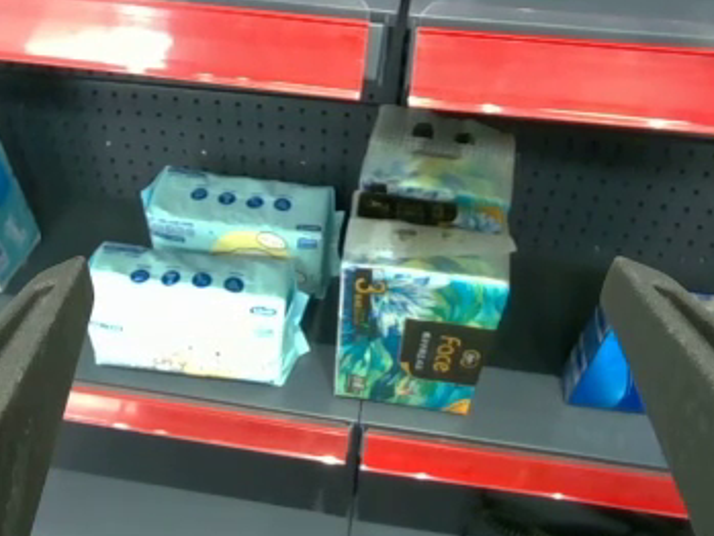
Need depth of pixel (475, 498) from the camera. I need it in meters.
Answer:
0.957 meters
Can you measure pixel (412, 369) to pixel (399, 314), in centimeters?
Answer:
7.7 centimeters
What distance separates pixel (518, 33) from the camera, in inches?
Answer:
13.8 inches
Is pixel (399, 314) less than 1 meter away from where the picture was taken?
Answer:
yes
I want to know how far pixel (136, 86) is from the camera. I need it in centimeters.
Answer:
72.8 centimeters
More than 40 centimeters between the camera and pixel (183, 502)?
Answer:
yes
